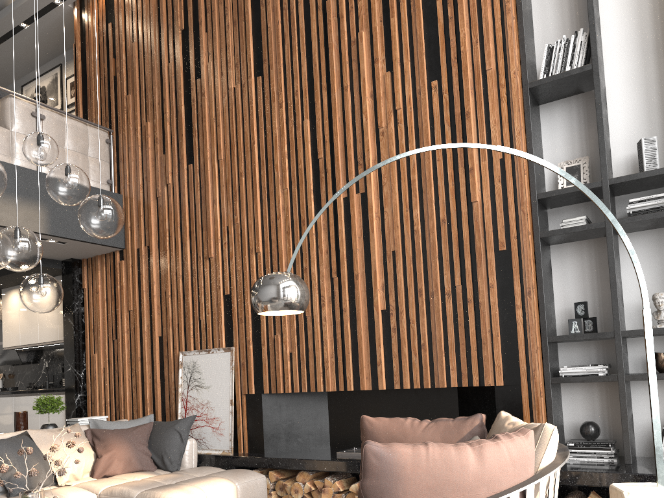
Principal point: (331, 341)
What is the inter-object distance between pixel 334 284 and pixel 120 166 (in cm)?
316

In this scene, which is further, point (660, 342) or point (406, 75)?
point (406, 75)

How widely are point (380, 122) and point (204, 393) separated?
9.57 ft

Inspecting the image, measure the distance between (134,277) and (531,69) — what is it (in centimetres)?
430

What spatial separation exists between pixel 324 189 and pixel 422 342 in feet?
5.24

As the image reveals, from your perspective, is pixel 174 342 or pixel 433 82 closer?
pixel 433 82

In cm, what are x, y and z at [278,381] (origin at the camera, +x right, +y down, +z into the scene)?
(-47, 36, 503)

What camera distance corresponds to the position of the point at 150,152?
604 centimetres

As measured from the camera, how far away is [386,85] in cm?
452

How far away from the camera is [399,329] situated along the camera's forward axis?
445 cm

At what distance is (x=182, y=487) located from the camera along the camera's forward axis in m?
4.12

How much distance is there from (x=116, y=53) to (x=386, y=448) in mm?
6178

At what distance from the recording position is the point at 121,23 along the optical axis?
20.7 ft

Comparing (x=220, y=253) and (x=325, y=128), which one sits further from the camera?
(x=220, y=253)

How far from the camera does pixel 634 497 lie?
2682 millimetres

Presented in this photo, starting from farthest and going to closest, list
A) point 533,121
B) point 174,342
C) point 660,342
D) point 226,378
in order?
point 174,342, point 226,378, point 533,121, point 660,342

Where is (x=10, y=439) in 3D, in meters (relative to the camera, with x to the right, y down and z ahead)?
(-2.51, 0.76, 4.43)

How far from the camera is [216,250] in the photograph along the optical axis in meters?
5.48

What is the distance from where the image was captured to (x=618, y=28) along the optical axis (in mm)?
4095

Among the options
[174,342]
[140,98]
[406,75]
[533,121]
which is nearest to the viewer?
[533,121]

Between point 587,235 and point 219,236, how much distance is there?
10.7 feet

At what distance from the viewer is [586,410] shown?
416 centimetres

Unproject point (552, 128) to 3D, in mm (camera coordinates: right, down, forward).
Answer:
(1682, -1620, 4324)
